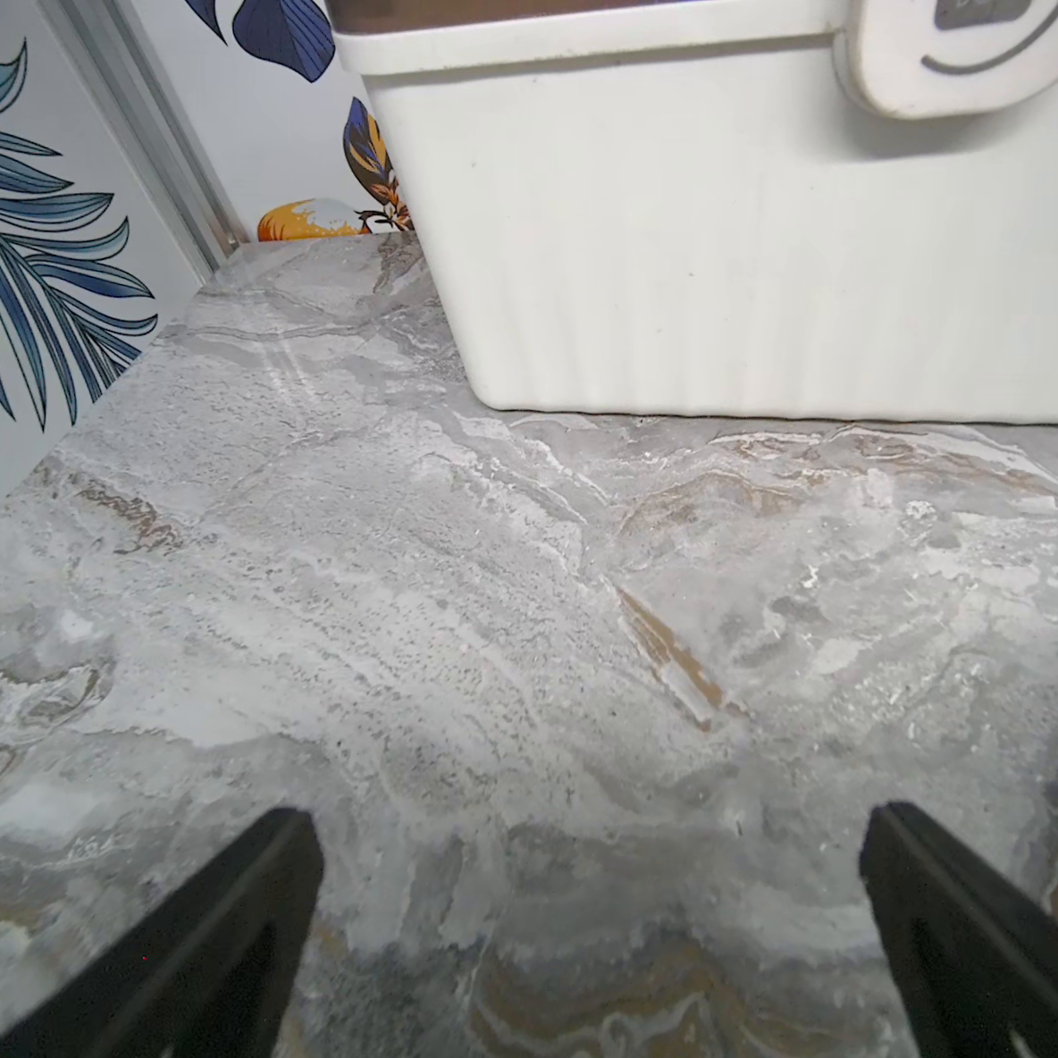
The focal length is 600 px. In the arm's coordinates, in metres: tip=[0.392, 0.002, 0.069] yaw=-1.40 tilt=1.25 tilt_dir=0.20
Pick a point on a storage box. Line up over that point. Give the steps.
Storage box: at (1000, 210)
Spot straight below the gripper: (615, 934)
Offset right in the image ~ 0.115 m
Offset up in the image ~ 0.134 m
Image right, in the arm's axes = (cos(yaw), sin(yaw)) = (cos(-1.40), sin(-1.40)) = (0.170, -0.985)
Image up, in the arm's axes = (-sin(yaw), cos(yaw)) = (0.985, 0.170)
Move = offset right * image right + offset up * image up = 0.115 * (0.170, -0.985) + 0.134 * (0.985, 0.170) = (0.152, -0.090) m
Goal = tip + move = (0.392, 0.002) + (0.152, -0.090) = (0.544, -0.088) m
Length of the move = sqrt(0.152**2 + (-0.090)**2) = 0.177 m
Already lined up (within 0.02 m)? 0.177 >= 0.02, so no
